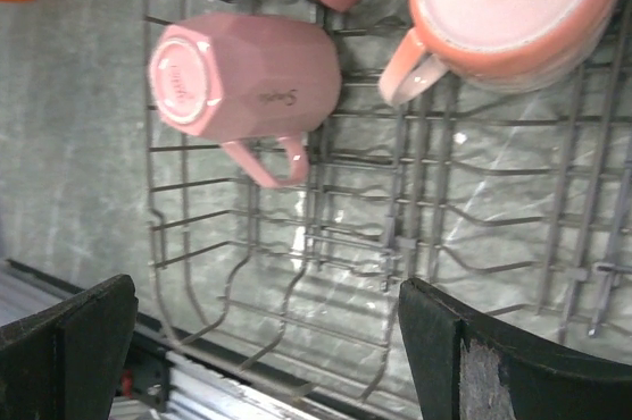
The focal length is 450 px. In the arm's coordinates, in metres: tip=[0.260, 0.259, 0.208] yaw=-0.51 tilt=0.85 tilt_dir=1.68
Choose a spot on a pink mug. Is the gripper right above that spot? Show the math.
Pink mug: pixel (235, 78)
Spot straight below the gripper: (434, 205)
Offset right in the picture ≈ -0.082 m
Offset up in the picture ≈ 0.077 m
Picture right, in the arm's axes = (cos(yaw), sin(yaw)) = (cos(-0.51), sin(-0.51)) = (0.873, -0.488)
Picture up, in the arm's axes = (-sin(yaw), cos(yaw)) = (0.488, 0.873)
Move = offset right × picture right + offset up × picture up = -0.082 × (0.873, -0.488) + 0.077 × (0.488, 0.873) = (-0.034, 0.107) m
New position = tip + move = (0.260, 0.259) + (-0.034, 0.107) = (0.226, 0.366) m
Distance to move = √((-0.034)² + 0.107²) = 0.112 m
Lined up (within 0.02 m)? 0.112 ≥ 0.02, so no
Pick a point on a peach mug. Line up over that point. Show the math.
Peach mug: pixel (510, 25)
Spot straight below the gripper: (434, 205)
Offset right in the picture ≈ 0.050 m
Offset up in the picture ≈ 0.093 m
Picture right, in the arm's axes = (cos(yaw), sin(yaw)) = (cos(-0.51), sin(-0.51)) = (0.873, -0.488)
Picture up, in the arm's axes = (-sin(yaw), cos(yaw)) = (0.488, 0.873)
Move = offset right × picture right + offset up × picture up = 0.050 × (0.873, -0.488) + 0.093 × (0.488, 0.873) = (0.089, 0.057) m
New position = tip + move = (0.260, 0.259) + (0.089, 0.057) = (0.349, 0.316) m
Distance to move = √(0.089² + 0.057²) = 0.106 m
Lined up already (within 0.02 m)? 0.106 ≥ 0.02, so no
